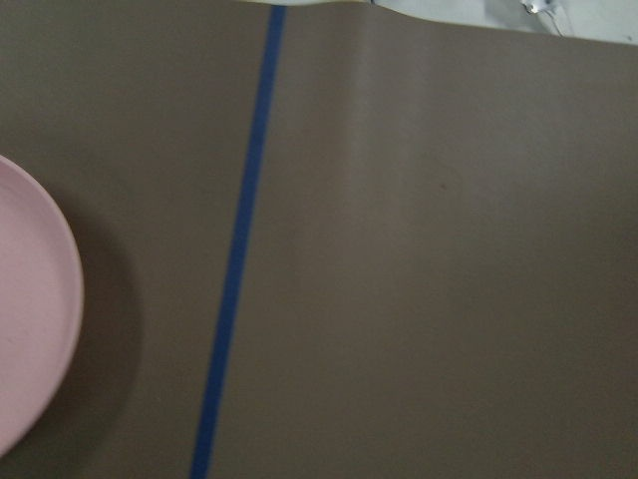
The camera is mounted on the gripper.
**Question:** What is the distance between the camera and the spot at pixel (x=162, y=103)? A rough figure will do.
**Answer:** ~29 cm

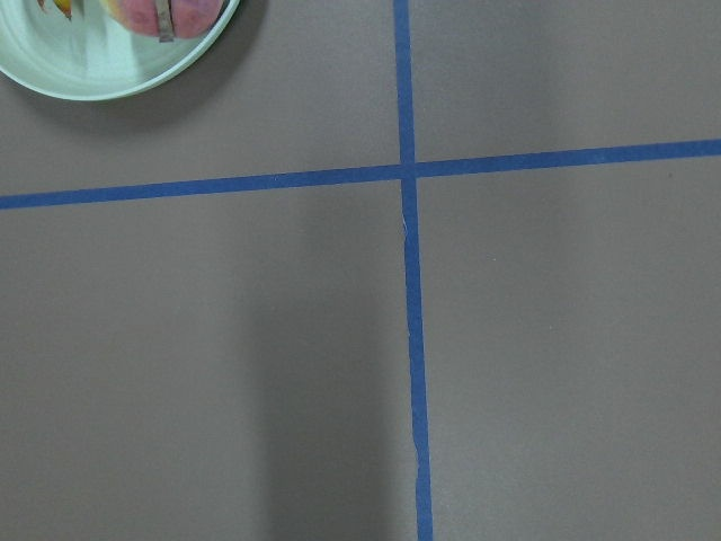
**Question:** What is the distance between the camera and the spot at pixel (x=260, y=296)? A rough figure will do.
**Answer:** ~37 cm

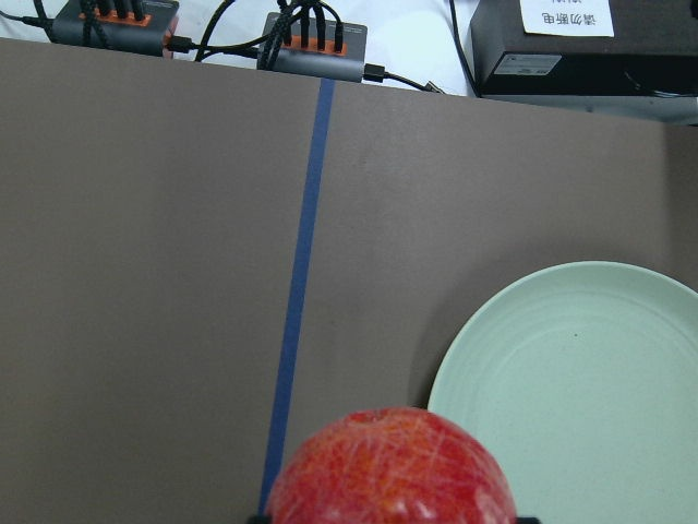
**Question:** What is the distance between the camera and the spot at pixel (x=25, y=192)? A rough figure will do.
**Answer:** ~32 cm

